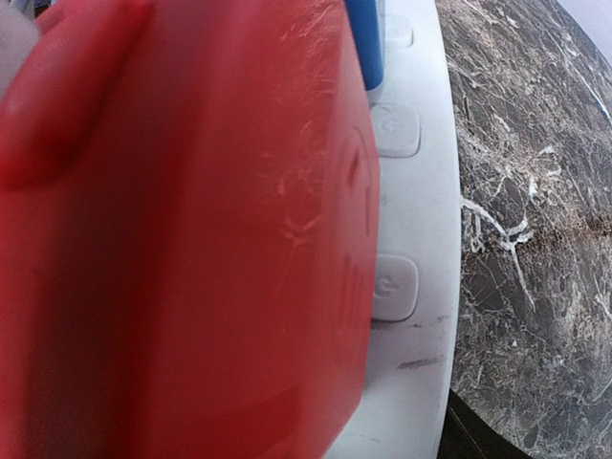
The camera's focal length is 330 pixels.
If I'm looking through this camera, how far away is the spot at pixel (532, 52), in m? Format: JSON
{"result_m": 0.204}
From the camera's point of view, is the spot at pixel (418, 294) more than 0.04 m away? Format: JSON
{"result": true}
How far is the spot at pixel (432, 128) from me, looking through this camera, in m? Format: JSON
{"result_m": 0.084}
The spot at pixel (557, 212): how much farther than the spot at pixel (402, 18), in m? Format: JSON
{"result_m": 0.079}
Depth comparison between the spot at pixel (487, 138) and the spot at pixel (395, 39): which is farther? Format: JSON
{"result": "spot at pixel (487, 138)"}
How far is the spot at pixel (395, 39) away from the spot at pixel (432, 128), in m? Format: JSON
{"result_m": 0.038}
